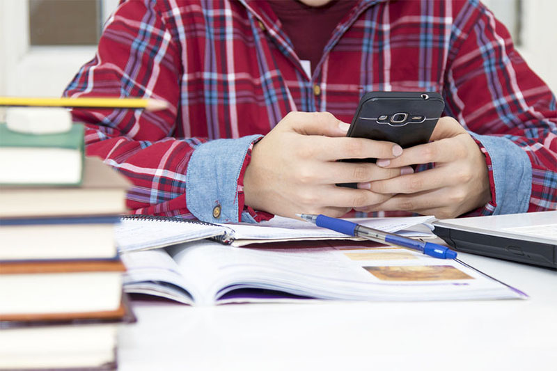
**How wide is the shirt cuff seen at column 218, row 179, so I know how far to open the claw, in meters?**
0.057 m.

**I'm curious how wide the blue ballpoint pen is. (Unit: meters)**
0.010 m.

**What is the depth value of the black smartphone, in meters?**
0.797 m.

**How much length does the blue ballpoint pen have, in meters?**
0.137 m.

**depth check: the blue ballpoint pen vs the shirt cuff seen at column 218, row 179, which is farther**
The shirt cuff.

